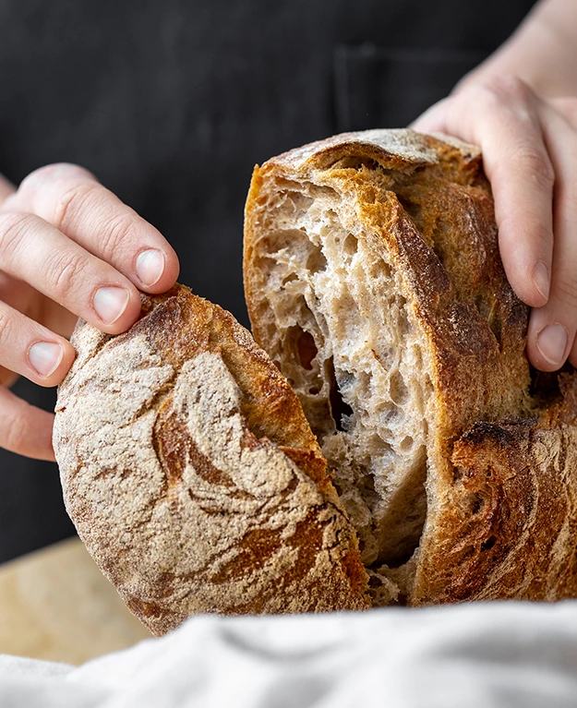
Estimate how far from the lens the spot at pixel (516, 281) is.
16.9 in
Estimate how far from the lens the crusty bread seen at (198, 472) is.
15.0 in
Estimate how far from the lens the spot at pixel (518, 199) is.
17.4 in
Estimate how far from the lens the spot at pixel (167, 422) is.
15.2 in
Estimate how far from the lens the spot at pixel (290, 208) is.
17.1 in
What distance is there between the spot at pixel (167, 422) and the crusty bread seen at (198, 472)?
0.8 in
